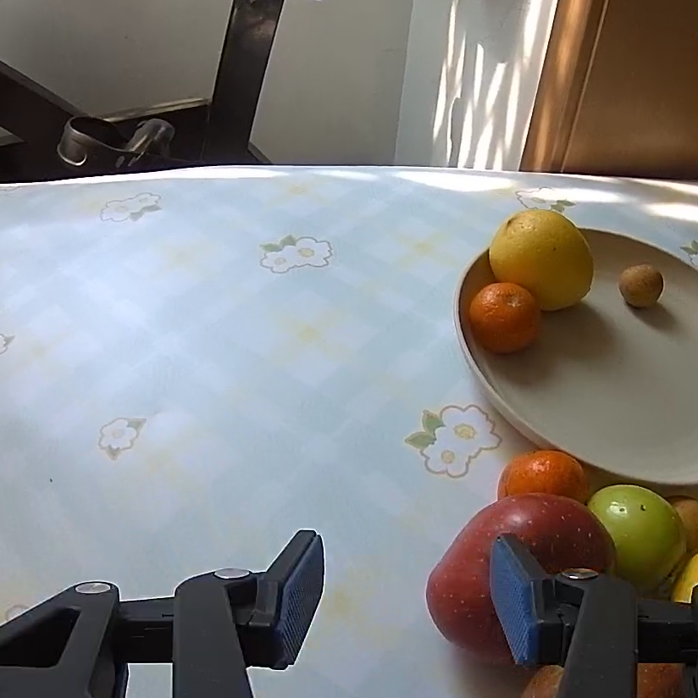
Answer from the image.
A grasp on the small orange at pixel (501, 314) requires a jaw opening of about 38 mm.
From the viewpoint of this photo, the large yellow citrus at pixel (540, 252) is 330 mm away.
